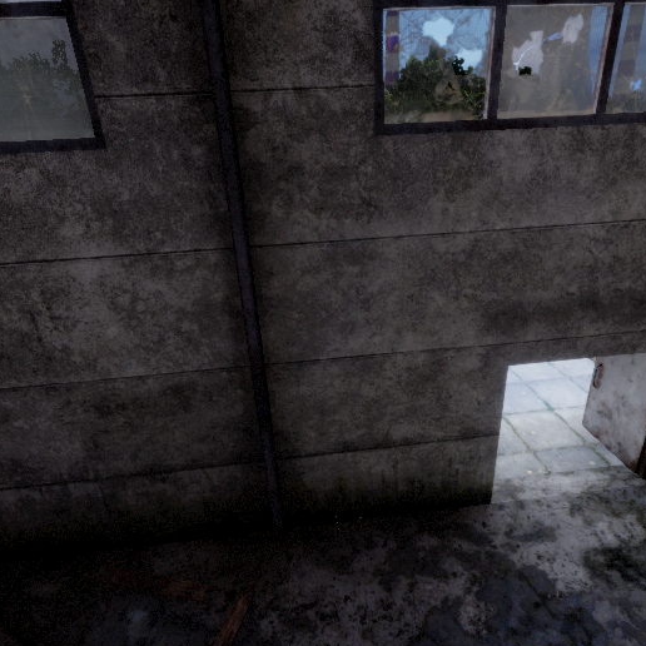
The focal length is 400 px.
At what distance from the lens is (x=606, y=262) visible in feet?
14.2

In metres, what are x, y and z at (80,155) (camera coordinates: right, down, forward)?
(-2.14, -1.48, 3.55)

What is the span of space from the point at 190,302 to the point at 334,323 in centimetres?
152

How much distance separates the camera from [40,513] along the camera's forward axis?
199 inches

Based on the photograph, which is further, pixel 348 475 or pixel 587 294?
pixel 348 475

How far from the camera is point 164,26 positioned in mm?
3224

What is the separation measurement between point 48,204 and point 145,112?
1.25m

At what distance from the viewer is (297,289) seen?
4.19 metres

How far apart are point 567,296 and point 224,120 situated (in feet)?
13.2

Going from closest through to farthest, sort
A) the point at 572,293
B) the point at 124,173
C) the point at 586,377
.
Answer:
the point at 124,173, the point at 572,293, the point at 586,377

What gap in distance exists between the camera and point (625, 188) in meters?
4.03

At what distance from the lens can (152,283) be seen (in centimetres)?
405

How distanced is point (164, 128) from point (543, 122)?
356cm

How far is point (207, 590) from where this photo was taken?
4.76 m

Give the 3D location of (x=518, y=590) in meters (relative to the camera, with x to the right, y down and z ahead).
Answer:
(2.21, 3.00, 4.56)

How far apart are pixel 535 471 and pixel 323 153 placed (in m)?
5.72

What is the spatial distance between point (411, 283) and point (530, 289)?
1372mm

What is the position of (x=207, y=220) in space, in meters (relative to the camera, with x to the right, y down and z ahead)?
(-1.11, -0.99, 3.85)

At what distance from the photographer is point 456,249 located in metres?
4.15

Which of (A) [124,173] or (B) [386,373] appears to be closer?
(A) [124,173]

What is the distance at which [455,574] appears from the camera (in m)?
4.78

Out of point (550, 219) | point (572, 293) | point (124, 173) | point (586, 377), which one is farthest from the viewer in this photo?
point (586, 377)

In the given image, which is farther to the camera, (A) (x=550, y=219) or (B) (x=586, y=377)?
(B) (x=586, y=377)
